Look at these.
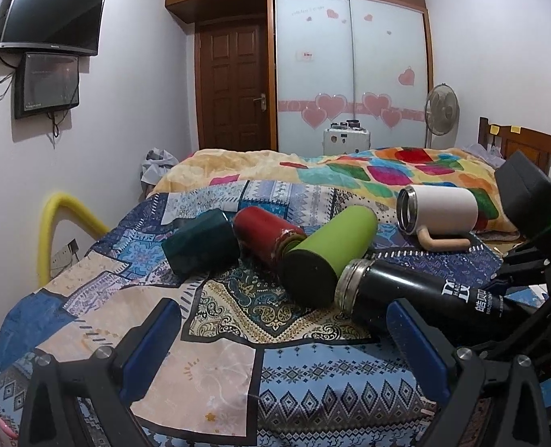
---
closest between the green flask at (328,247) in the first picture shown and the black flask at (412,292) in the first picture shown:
The black flask.
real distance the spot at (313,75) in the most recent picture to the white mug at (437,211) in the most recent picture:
201.8 centimeters.
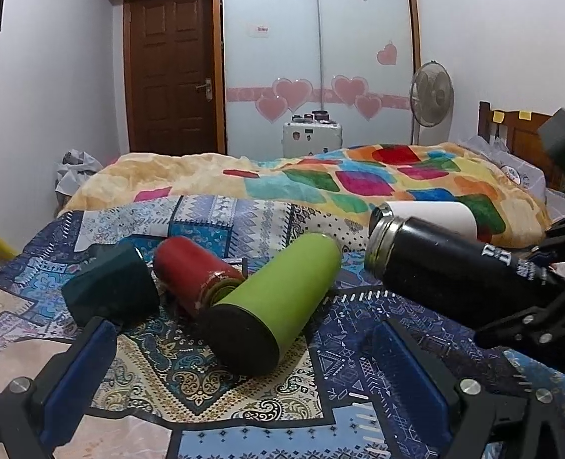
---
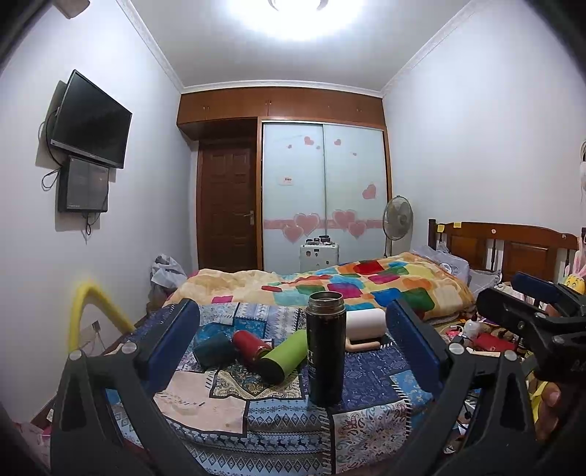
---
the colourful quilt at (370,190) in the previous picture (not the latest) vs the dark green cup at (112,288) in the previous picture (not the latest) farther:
The colourful quilt.
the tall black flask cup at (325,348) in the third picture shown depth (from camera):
30.5 centimeters.
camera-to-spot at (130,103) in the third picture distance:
120.3 centimeters.
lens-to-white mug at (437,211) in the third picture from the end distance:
32.2 centimeters.
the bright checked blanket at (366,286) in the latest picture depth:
110.8 centimeters.
